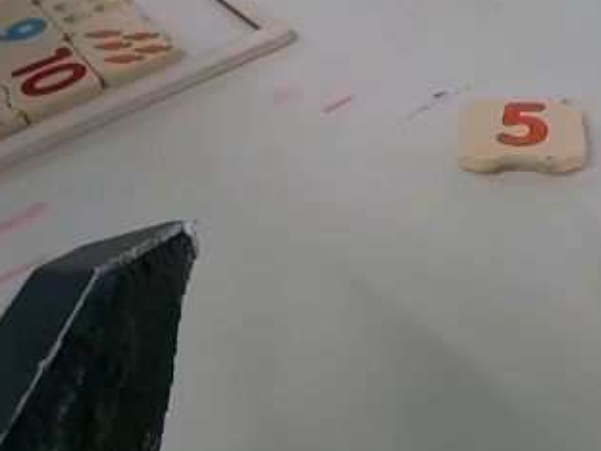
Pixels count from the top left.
Please report the distance between the lens and the surface at (434, 330).
[a] 16.6 centimetres [b] 10.9 centimetres
[a]
For this image, determine the depth of the surface at (363, 193).
[a] 2.2 centimetres [b] 9.7 centimetres [c] 20.2 centimetres [d] 4.7 centimetres
[c]
So how far away from us is the surface at (91, 424) in this picture?
[a] 4.7 centimetres [b] 7.2 centimetres [c] 3.1 centimetres [d] 10.8 centimetres
[b]
Where along the depth axis is the surface at (561, 130), counting from the camera?
[a] 77.5 centimetres [b] 20.4 centimetres [c] 10.5 centimetres [d] 39.8 centimetres
[b]
Estimate the camera's range to the surface at (478, 430).
[a] 14.6 centimetres [b] 24.8 centimetres [c] 71.4 centimetres [d] 42.1 centimetres
[a]
From where this photo was taken, how far away is the surface at (347, 382)?
[a] 29.2 centimetres [b] 8.8 centimetres [c] 16.0 centimetres [d] 4.8 centimetres
[c]
How far is the surface at (399, 372) from where the picture was taken?
[a] 15.9 centimetres [b] 9.7 centimetres [c] 43.0 centimetres [d] 26.2 centimetres
[a]
